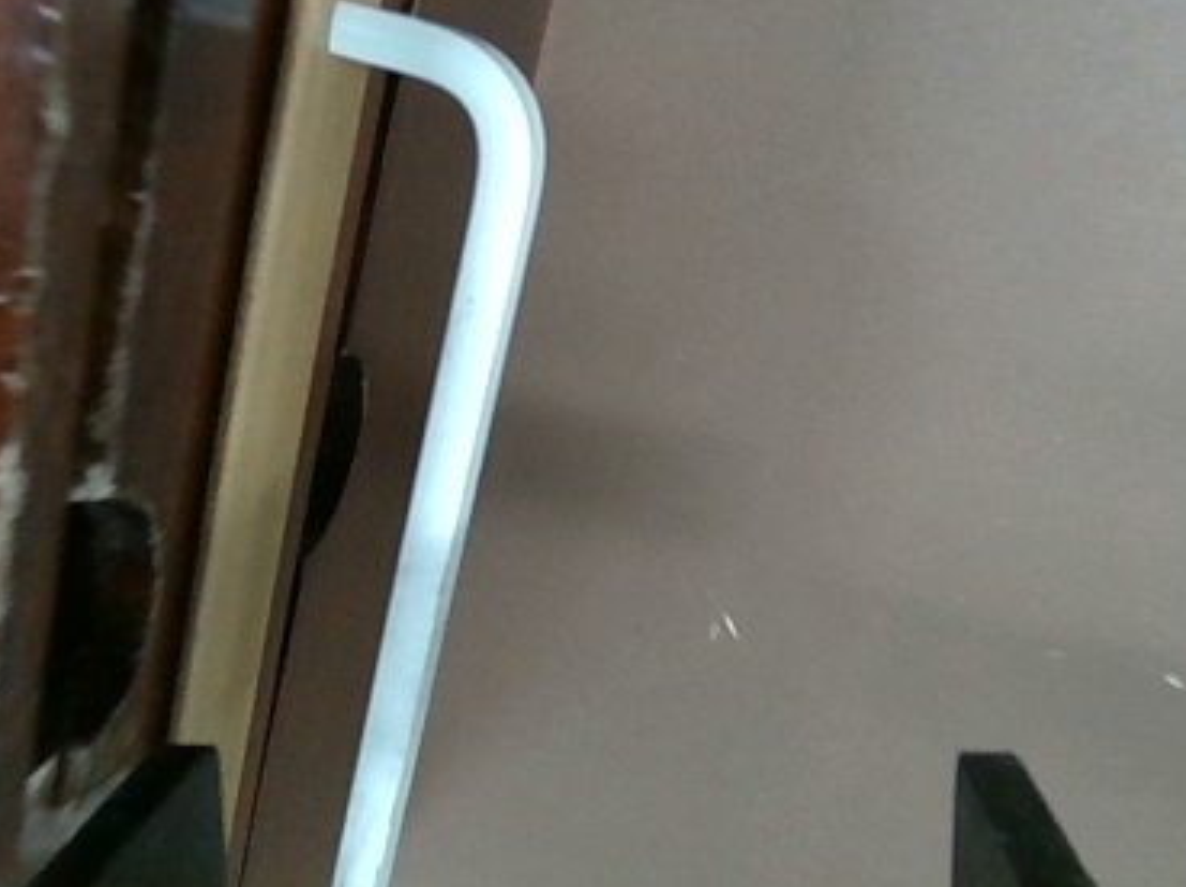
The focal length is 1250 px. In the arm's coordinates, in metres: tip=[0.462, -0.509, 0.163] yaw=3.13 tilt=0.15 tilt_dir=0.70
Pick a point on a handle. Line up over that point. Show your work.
Handle: at (448, 464)
Where the gripper would land: (702, 457)
Gap right in the image ≈ -0.022 m
Gap up in the image ≈ 0.044 m
Image right, in the arm's axes = (cos(yaw), sin(yaw)) = (cos(3.13), sin(3.13)) = (-1.000, 0.012)
Image up, in the arm's axes = (-sin(yaw), cos(yaw)) = (-0.012, -1.000)
Move = gap right · image right + gap up · image up = -0.022 · (-1.000, 0.012) + 0.044 · (-0.012, -1.000) = (0.021, -0.044) m
New position = tip + move = (0.462, -0.509) + (0.021, -0.044) = (0.483, -0.553) m
Distance to move = √(0.021² + (-0.044)²) = 0.049 m
Already lined up (within 0.02 m)? 0.049 ≥ 0.02, so no
